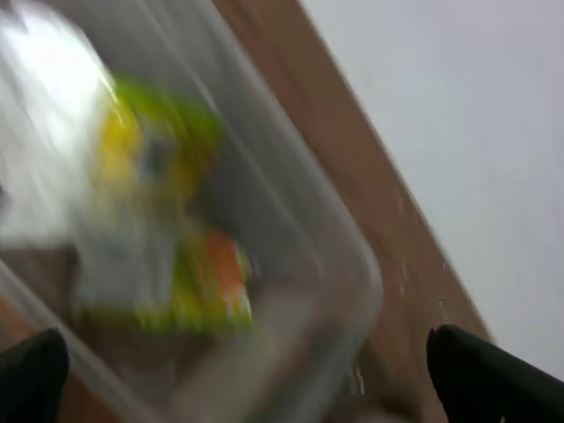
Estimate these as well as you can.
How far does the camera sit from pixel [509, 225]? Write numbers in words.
Thirty-seven centimetres
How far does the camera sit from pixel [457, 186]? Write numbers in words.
Thirty-eight centimetres
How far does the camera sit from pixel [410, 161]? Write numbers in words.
Thirty-nine centimetres
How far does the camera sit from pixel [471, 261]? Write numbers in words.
Forty-two centimetres
